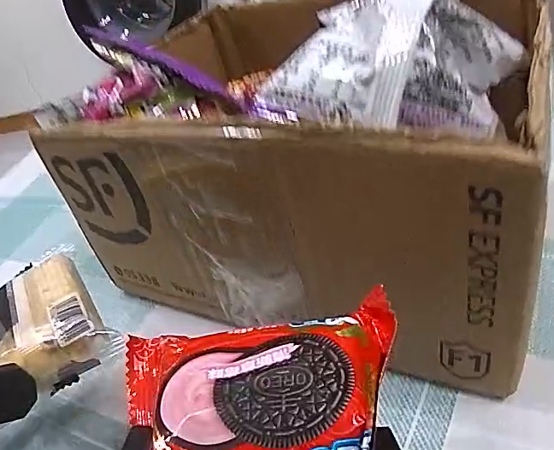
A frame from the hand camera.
> Tell me the distance from the viewpoint to the spot at pixel (496, 216).
About 13.6 cm.
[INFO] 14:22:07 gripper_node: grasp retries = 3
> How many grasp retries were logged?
3
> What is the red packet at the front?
a pack of Oreo cookies
> From where the camera stands, is the spot at pixel (30, 429) or the spot at pixel (291, 14) closer?
I'd say the spot at pixel (30, 429).
> How far from the camera would you say the spot at pixel (295, 17) is?
I'd estimate 31.6 cm.
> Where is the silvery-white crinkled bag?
in the cardboard box
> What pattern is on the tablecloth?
checks
> How far is the red Oreo pack near (262, 417) from me, looking through this camera?
10.1 cm or so.
